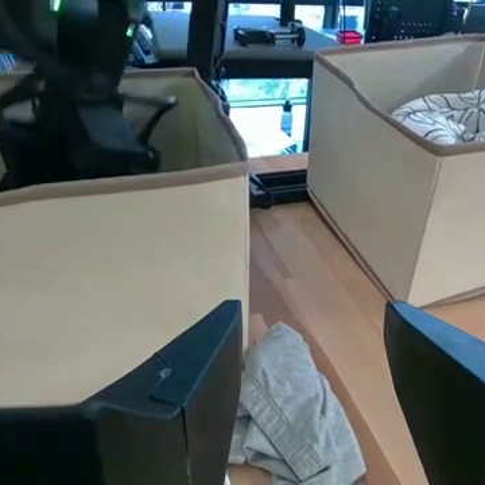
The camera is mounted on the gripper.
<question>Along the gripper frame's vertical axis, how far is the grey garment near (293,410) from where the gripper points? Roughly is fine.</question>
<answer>Down: 0.19 m.</answer>
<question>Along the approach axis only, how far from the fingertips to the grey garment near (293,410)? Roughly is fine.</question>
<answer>~0.19 m.</answer>
